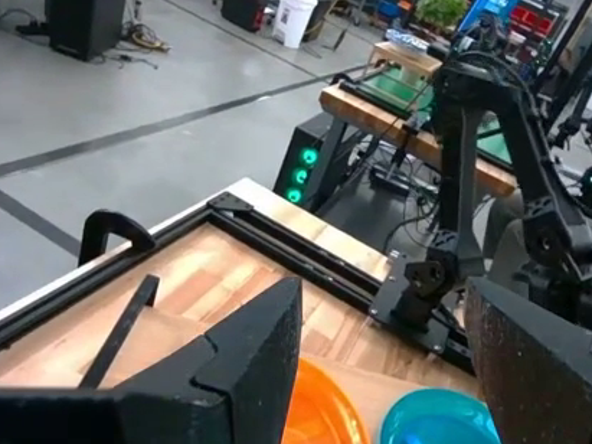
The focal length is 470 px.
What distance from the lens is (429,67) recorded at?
1920mm

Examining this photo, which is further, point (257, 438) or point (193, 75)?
point (193, 75)

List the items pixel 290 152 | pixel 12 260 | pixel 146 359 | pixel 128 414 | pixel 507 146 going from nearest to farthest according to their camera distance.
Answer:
pixel 128 414
pixel 146 359
pixel 507 146
pixel 12 260
pixel 290 152

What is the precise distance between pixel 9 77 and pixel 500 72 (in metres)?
3.11

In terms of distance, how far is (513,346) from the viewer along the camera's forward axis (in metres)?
0.08

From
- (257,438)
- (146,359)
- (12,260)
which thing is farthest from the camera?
(12,260)

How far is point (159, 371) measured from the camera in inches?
2.55

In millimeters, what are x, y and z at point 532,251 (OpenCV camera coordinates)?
(281, 35, 527)

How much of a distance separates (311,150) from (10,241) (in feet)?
4.38

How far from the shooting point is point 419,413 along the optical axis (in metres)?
0.39

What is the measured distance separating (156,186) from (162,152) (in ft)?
1.25

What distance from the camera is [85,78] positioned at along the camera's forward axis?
3213 millimetres

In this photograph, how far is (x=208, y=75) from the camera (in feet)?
12.98

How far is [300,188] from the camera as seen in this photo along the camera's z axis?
99.12 inches

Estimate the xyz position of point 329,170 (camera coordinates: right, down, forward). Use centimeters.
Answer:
(17.6, -26.3, 239.3)

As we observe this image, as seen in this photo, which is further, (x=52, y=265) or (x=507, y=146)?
(x=52, y=265)

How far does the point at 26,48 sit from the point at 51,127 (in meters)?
1.08

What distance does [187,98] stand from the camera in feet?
11.43

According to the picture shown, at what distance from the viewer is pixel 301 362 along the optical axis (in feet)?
1.27

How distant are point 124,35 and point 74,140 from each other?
1826 mm

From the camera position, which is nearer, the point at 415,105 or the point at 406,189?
the point at 415,105

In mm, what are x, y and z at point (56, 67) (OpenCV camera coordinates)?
(-1552, -1015, 3209)

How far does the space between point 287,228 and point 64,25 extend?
10.604 feet
